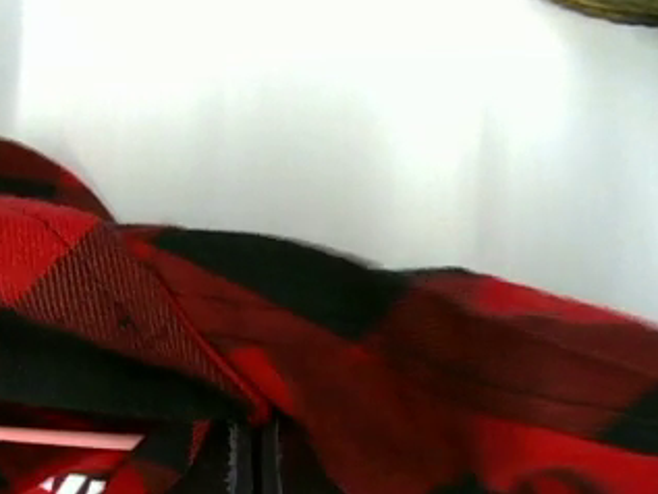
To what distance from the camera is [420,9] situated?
441 mm

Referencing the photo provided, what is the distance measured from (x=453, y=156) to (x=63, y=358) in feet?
1.012

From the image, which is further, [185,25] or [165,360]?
[185,25]

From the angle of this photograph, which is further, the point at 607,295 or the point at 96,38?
the point at 96,38

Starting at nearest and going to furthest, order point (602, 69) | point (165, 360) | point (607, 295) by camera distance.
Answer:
point (165, 360), point (607, 295), point (602, 69)

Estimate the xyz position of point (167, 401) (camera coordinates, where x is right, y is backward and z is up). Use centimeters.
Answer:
(-2.9, -14.3, -2.8)

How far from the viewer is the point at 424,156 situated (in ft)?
1.382

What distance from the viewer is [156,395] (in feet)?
0.467

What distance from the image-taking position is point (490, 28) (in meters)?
0.437

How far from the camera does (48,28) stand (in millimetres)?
443

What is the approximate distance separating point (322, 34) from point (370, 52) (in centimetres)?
2.7

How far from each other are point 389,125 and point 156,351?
0.992 ft

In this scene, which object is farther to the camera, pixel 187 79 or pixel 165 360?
pixel 187 79

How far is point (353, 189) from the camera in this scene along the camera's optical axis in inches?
16.44

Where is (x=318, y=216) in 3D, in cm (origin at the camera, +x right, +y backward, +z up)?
(-0.6, -41.4, 1.5)

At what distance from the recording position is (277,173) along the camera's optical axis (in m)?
0.420

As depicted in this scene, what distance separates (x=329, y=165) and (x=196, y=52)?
0.095m

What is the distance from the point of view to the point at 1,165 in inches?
15.58

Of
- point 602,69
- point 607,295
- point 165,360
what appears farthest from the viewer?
point 602,69

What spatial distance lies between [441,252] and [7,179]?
8.56 inches

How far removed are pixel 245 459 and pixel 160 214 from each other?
314mm

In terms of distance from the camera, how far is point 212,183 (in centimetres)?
42.0

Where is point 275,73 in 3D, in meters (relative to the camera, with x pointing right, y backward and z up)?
(-0.029, -0.434, 0.090)
